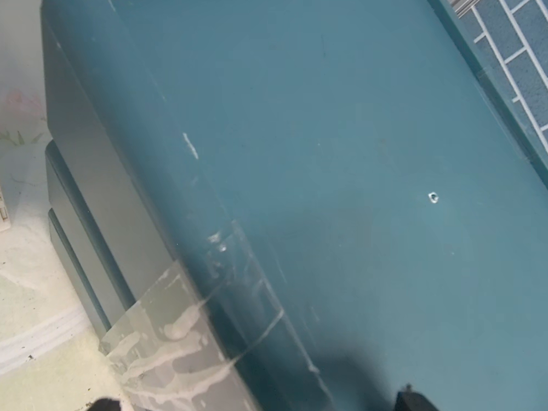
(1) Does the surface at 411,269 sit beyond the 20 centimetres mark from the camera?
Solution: no
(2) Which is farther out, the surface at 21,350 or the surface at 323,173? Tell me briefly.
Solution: It's the surface at 21,350.
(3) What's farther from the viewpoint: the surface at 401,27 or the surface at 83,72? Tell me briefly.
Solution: The surface at 401,27 sits farther back.
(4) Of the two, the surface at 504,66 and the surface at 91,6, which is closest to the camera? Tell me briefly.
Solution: It's the surface at 91,6.
